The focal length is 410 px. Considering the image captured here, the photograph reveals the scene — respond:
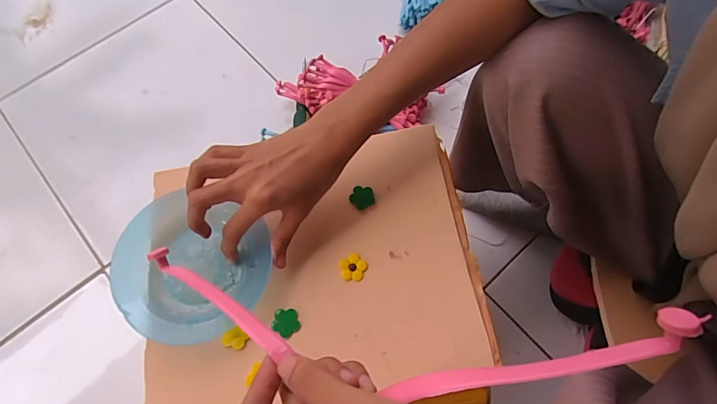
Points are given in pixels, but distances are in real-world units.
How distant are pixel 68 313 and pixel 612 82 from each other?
2.266 ft

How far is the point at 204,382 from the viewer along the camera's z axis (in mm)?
330

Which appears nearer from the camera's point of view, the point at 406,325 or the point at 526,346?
the point at 406,325

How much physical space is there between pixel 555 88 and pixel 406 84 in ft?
0.356

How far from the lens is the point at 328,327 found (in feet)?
1.140

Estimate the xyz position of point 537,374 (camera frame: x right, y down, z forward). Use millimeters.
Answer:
(72, 70, 166)

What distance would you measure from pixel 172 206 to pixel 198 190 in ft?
0.211

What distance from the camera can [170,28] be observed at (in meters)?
0.766

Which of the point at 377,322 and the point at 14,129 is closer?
the point at 377,322

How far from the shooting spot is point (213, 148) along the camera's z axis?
0.338 meters

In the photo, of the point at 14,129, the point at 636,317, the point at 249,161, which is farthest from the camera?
the point at 14,129

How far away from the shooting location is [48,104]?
0.687 meters

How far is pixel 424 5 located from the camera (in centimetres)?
69.5

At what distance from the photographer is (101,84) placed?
0.710 metres

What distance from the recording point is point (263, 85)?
2.403 feet

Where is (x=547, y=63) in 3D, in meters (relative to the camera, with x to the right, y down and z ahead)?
(0.135, -0.098, 0.288)

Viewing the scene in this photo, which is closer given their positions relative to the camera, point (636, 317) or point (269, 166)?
point (269, 166)

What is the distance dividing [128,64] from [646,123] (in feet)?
2.530

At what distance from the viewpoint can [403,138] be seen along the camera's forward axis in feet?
1.318

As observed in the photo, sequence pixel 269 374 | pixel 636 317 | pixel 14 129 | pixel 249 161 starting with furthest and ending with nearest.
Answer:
pixel 14 129 > pixel 636 317 > pixel 249 161 > pixel 269 374

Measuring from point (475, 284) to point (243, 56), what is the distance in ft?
1.968

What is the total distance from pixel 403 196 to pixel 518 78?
14.1 cm

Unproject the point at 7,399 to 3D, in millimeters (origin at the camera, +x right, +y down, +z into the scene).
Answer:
(-457, 257, 542)
